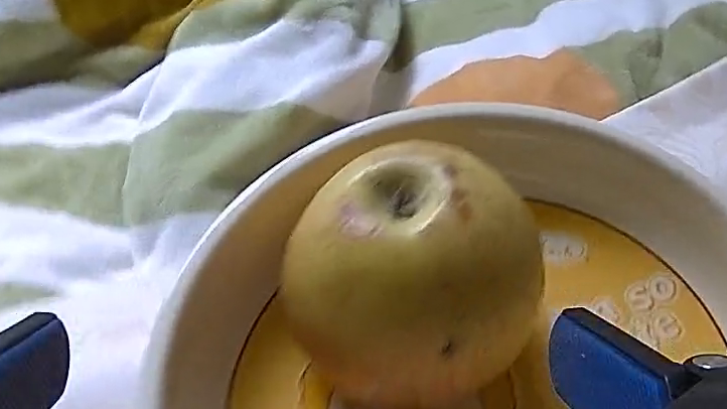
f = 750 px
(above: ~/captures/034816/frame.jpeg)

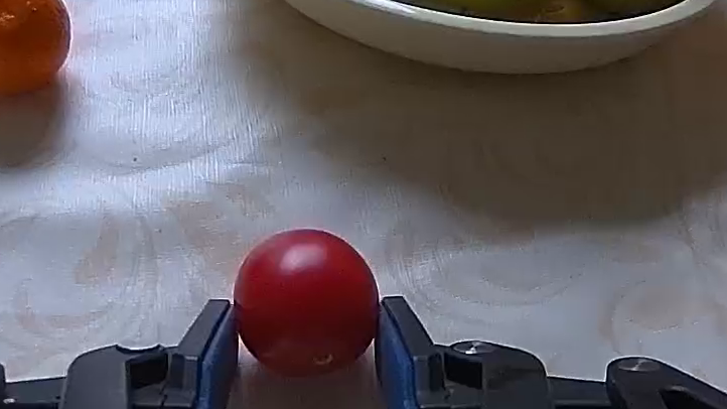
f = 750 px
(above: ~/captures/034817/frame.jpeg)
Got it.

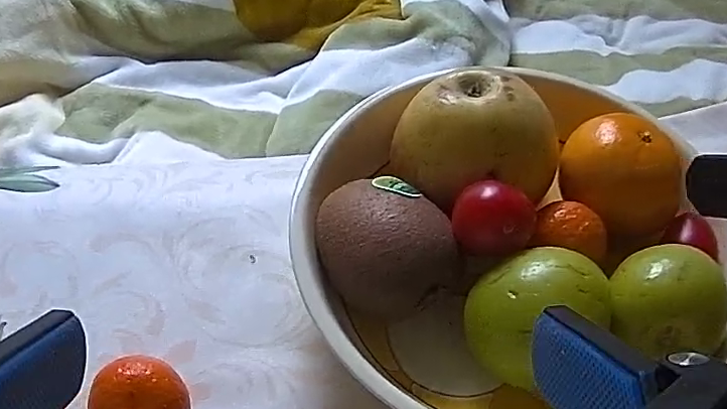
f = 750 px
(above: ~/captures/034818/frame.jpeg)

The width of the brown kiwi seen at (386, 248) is 0.052 m.
